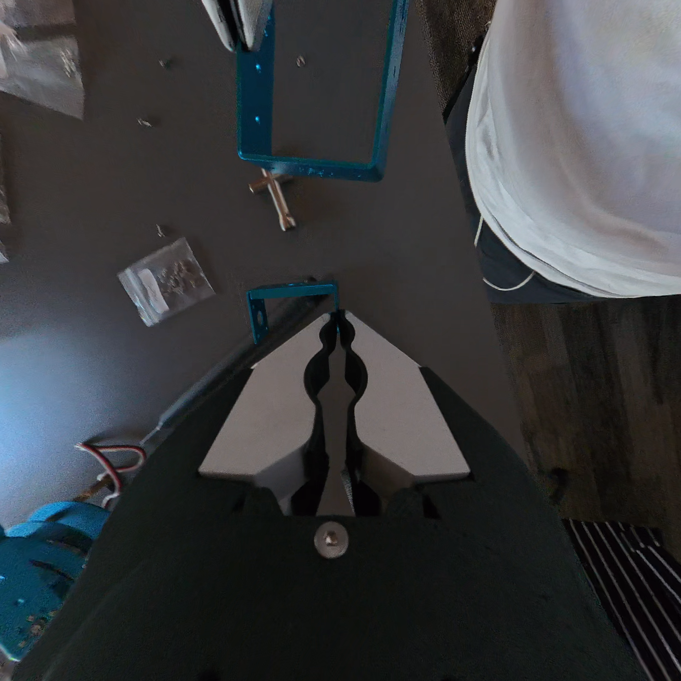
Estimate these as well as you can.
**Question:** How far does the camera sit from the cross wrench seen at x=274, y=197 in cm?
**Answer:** 16.9 centimetres

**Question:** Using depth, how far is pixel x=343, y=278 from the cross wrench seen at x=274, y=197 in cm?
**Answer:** 6.2 centimetres

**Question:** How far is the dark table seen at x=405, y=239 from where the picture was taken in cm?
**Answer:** 17.1 centimetres

